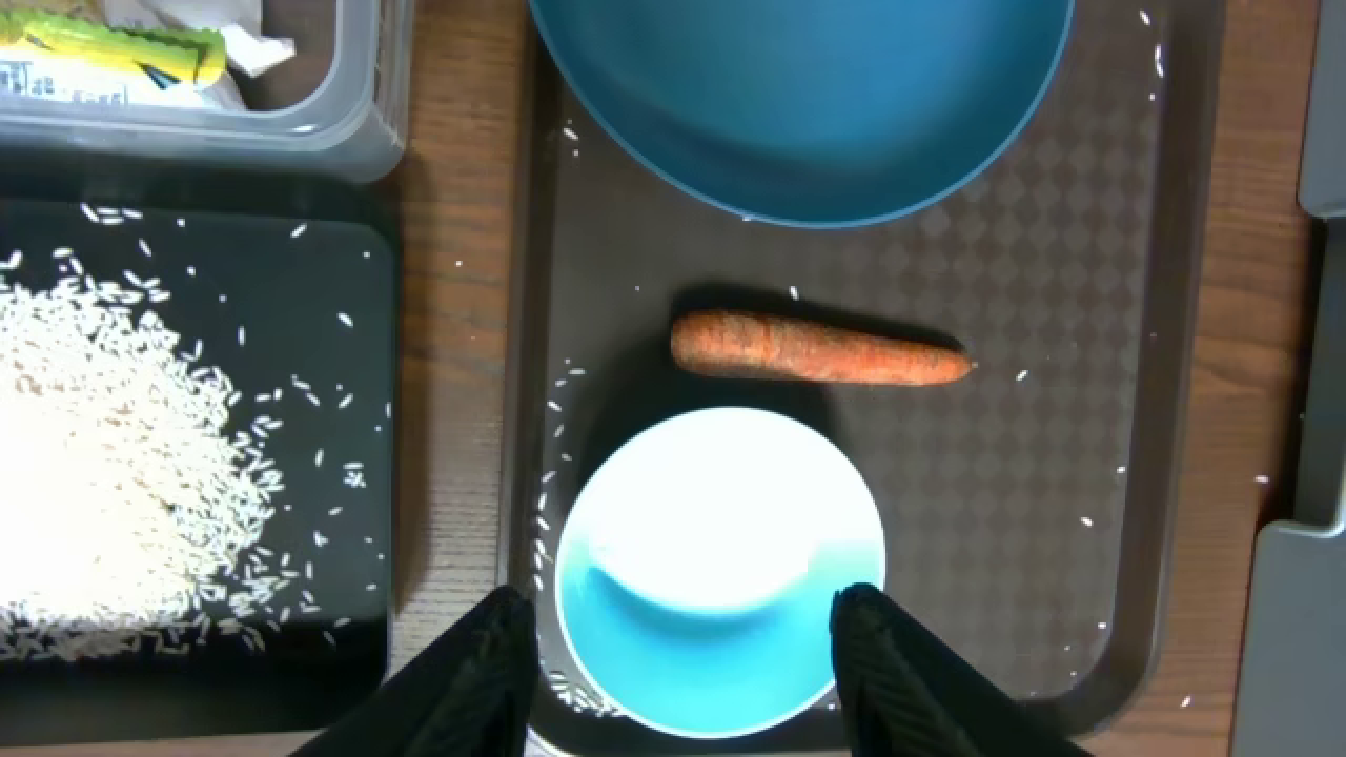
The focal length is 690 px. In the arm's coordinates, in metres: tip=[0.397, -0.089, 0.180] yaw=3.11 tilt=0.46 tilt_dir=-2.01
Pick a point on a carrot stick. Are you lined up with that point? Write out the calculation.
Carrot stick: pixel (730, 345)
Going straight down, the gripper lands at: (588, 446)
Error right in the picture ~ 0.052 m
Error up in the picture ~ 0.041 m
Picture right, in the arm's axes = (cos(yaw), sin(yaw)) = (cos(3.11), sin(3.11)) = (-1.000, 0.032)
Picture up, in the arm's axes = (-sin(yaw), cos(yaw)) = (-0.032, -1.000)
Move = error right * picture right + error up * picture up = 0.052 * (-1.000, 0.032) + 0.041 * (-0.032, -1.000) = (-0.053, -0.039) m
Goal = tip + move = (0.397, -0.089) + (-0.053, -0.039) = (0.344, -0.128) m
Length of the move = sqrt((-0.053)**2 + (-0.039)**2) = 0.066 m
Lined up (within 0.02 m)? 0.066 >= 0.02, so no
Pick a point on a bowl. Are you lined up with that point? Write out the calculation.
Bowl: pixel (821, 112)
Going straight down, the gripper lands at: (588, 446)
Error right in the picture ~ 0.095 m
Error up in the picture ~ 0.137 m
Picture right, in the arm's axes = (cos(yaw), sin(yaw)) = (cos(3.11), sin(3.11)) = (-1.000, 0.032)
Picture up, in the arm's axes = (-sin(yaw), cos(yaw)) = (-0.032, -1.000)
Move = error right * picture right + error up * picture up = 0.095 * (-1.000, 0.032) + 0.137 * (-0.032, -1.000) = (-0.099, -0.134) m
Goal = tip + move = (0.397, -0.089) + (-0.099, -0.134) = (0.298, -0.223) m
Length of the move = sqrt((-0.099)**2 + (-0.134)**2) = 0.167 m
Lined up (within 0.02 m)? 0.167 >= 0.02, so no
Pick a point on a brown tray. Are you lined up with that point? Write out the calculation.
Brown tray: pixel (1016, 461)
Going straight down, the gripper lands at: (588, 446)
Error right in the picture ~ 0.193 m
Error up in the picture ~ -0.010 m
Picture right, in the arm's axes = (cos(yaw), sin(yaw)) = (cos(3.11), sin(3.11)) = (-1.000, 0.032)
Picture up, in the arm's axes = (-sin(yaw), cos(yaw)) = (-0.032, -1.000)
Move = error right * picture right + error up * picture up = 0.193 * (-1.000, 0.032) + (-0.010) * (-0.032, -1.000) = (-0.193, 0.016) m
Goal = tip + move = (0.397, -0.089) + (-0.193, 0.016) = (0.204, -0.073) m
Length of the move = sqrt((-0.193)**2 + 0.016**2) = 0.194 m
Lined up (within 0.02 m)? 0.194 >= 0.02, so no
